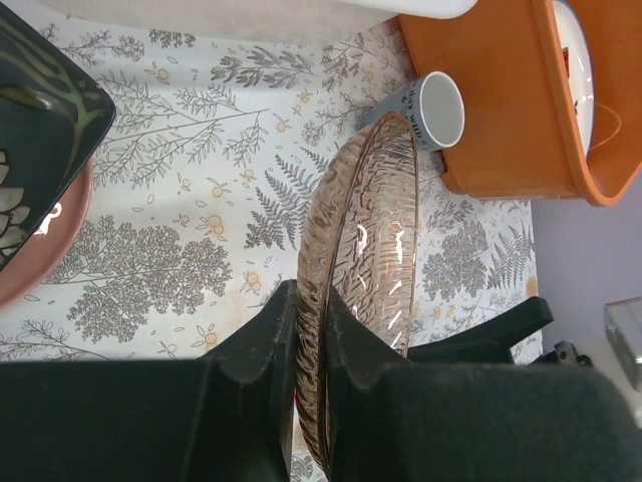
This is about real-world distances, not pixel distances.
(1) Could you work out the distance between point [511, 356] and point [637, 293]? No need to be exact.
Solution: Best guess: 45cm.
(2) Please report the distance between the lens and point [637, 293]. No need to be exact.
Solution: Maybe 60cm.
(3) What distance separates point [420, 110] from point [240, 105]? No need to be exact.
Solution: Close to 16cm.
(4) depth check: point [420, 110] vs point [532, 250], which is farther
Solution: That's point [532, 250].
